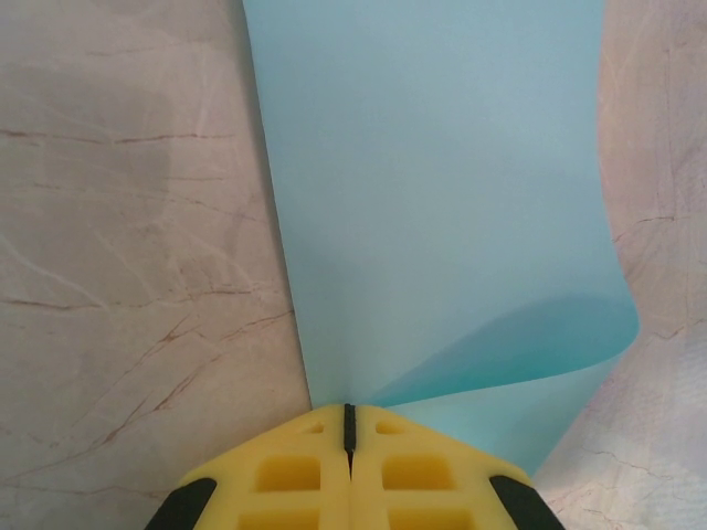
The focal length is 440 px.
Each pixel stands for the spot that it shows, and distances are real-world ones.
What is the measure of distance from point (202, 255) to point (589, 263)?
0.382 feet

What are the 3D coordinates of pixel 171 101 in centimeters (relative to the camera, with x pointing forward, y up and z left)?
(6.5, 2.5, 2.6)

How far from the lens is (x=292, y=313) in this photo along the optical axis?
0.272ft

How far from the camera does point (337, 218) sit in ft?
0.274

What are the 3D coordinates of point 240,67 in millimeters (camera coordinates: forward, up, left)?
(69, 32, 17)

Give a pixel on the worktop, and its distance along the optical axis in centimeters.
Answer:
(133, 221), 6.5 centimeters

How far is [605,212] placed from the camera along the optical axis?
5.23 inches

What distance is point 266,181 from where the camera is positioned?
0.075 metres

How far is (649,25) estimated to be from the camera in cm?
12.4

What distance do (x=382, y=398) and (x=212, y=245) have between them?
53 millimetres

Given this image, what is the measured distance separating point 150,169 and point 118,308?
2.2 cm

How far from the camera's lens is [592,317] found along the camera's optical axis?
0.463ft

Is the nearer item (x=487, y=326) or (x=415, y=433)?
(x=415, y=433)

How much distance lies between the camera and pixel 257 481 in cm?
6.7

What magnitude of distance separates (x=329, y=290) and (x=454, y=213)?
3.5 cm

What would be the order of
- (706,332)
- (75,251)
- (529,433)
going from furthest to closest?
1. (706,332)
2. (529,433)
3. (75,251)

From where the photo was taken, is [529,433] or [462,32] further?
[529,433]

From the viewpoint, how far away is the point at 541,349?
0.129 metres
